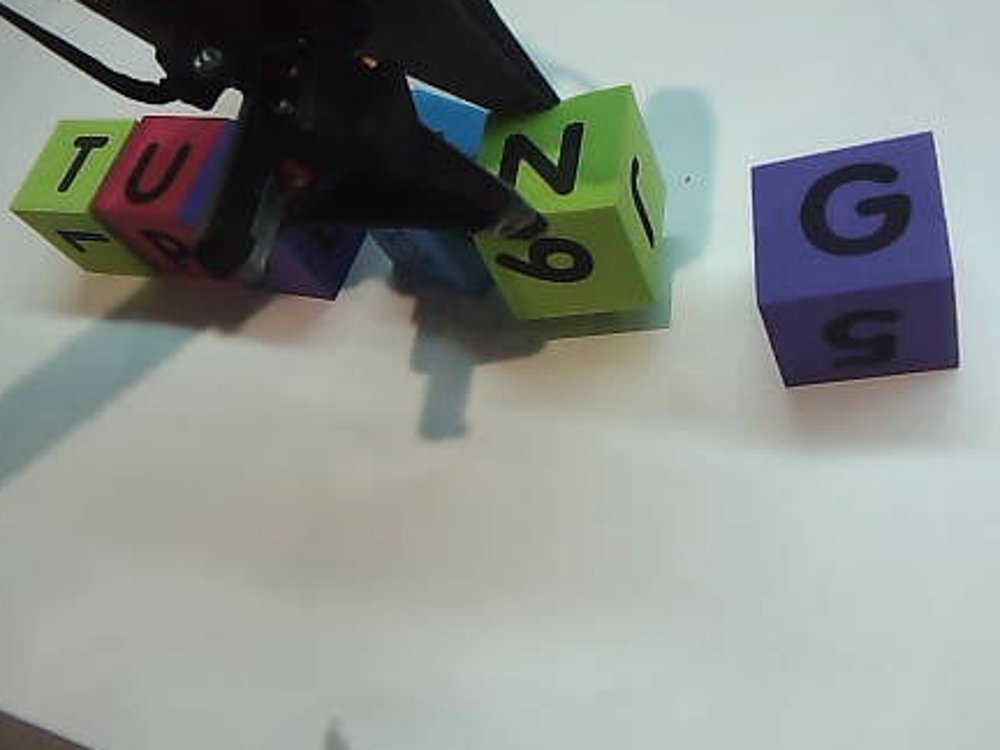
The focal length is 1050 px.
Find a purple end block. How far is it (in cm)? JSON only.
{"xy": [855, 283], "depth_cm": 28.7}
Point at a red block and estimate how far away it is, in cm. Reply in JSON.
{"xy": [156, 197], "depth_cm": 43.3}
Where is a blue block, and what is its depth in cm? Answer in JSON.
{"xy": [434, 255], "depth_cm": 38.7}
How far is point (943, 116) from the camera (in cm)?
35.9
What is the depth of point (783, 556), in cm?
31.1
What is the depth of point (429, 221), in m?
0.307
